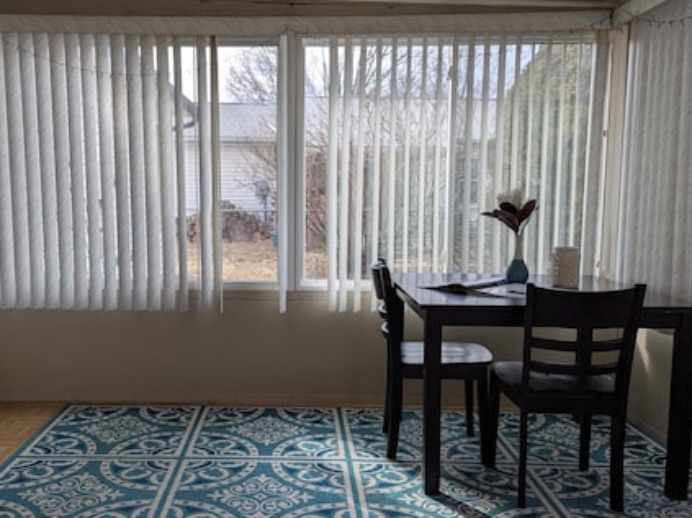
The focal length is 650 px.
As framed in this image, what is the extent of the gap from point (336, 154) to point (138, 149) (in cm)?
112

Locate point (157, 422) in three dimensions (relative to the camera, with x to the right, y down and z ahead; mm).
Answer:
(-1032, 897, 3503)

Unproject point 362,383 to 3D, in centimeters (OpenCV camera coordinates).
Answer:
(9, 75, 393)

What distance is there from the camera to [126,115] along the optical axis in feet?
11.8

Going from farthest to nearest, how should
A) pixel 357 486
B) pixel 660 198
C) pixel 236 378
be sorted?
pixel 236 378, pixel 660 198, pixel 357 486

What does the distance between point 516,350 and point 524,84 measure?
1.54 meters

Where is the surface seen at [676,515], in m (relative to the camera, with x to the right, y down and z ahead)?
(1.28, 1.00, 2.66)

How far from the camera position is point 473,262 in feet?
12.6

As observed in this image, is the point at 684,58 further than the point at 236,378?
No

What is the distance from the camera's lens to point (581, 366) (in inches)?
102

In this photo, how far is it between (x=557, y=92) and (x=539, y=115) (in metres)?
0.16

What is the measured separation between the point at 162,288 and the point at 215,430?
0.88 m

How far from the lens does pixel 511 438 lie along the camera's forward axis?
3.45 meters

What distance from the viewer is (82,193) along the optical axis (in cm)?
361

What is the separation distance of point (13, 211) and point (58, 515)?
188 centimetres

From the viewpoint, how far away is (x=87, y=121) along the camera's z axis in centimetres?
357

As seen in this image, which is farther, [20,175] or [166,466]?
[20,175]

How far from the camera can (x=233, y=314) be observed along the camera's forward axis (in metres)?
3.86

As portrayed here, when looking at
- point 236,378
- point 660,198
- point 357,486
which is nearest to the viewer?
point 357,486

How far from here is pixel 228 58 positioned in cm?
371

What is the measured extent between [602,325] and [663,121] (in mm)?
1307

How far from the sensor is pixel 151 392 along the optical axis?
3857 millimetres

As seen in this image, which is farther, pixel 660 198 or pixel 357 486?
pixel 660 198
